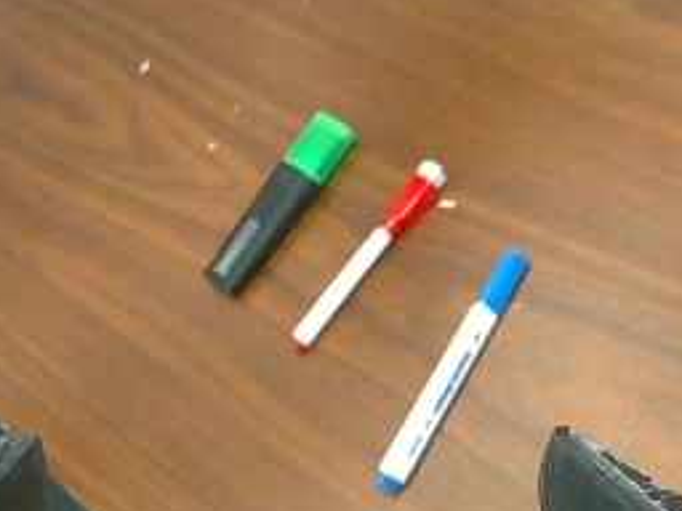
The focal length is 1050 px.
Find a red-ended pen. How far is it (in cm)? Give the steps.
Position in the image: (422, 187)
Opposite edges: (294, 338), (441, 166)
Size in pixels = √((441 − 294)² + (338 − 166)²) = 226 px
Actual size ≈ 10.9 cm
Distance = focal length × actual size ÷ size in pixels = 1050 × 10.9 ÷ 226 = 50.6 cm
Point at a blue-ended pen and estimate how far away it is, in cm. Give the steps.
Position in the image: (494, 302)
Opposite edges: (383, 490), (521, 250)
Size in pixels = √((521 − 383)² + (490 − 250)²) = 277 px
Actual size ≈ 12.4 cm
Distance = focal length × actual size ÷ size in pixels = 1050 × 12.4 ÷ 277 = 47.0 cm
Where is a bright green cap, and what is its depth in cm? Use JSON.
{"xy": [326, 139], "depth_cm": 53.5}
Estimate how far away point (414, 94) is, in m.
0.543
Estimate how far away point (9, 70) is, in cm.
69.7
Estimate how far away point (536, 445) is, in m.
0.444
